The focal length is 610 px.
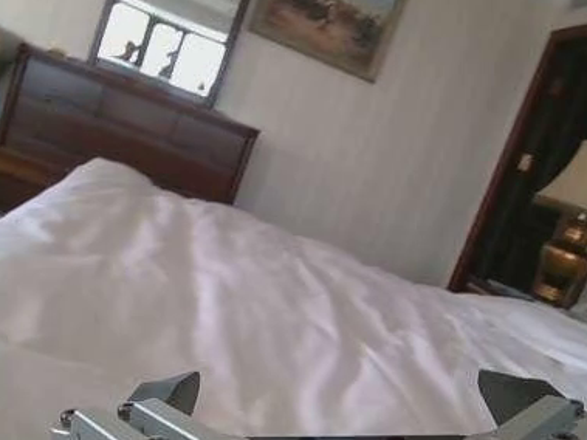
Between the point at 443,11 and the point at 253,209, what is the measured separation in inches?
64.25

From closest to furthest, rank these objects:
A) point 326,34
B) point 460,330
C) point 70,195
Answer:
point 70,195 → point 460,330 → point 326,34

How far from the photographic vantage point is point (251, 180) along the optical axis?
3607 millimetres

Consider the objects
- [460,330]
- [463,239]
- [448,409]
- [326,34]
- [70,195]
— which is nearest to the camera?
[448,409]

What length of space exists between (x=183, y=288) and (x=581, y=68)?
3591mm

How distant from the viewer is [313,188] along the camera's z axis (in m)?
3.681

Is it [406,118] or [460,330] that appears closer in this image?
[460,330]

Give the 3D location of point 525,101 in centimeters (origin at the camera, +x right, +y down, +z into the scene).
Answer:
(143.0, -72.7, 375.2)

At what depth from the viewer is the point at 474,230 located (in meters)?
3.814

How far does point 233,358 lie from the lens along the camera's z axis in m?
0.589

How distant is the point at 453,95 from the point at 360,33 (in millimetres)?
691

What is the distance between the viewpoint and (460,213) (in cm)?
388.0

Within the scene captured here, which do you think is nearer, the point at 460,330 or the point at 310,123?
the point at 460,330

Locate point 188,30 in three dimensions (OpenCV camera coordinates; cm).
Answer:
(-56.9, -102.6, 336.7)

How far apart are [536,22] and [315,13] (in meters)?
1.400

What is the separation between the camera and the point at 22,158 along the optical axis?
1.543m

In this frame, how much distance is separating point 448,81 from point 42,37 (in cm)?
230.4

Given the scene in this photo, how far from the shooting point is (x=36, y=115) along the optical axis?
288.0 centimetres

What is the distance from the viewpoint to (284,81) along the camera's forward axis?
354.5cm

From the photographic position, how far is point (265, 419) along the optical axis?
499mm

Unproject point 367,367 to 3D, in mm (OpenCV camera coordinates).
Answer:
(85, 168, 687)

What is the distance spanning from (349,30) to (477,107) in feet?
3.082

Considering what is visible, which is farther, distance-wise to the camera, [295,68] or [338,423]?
[295,68]
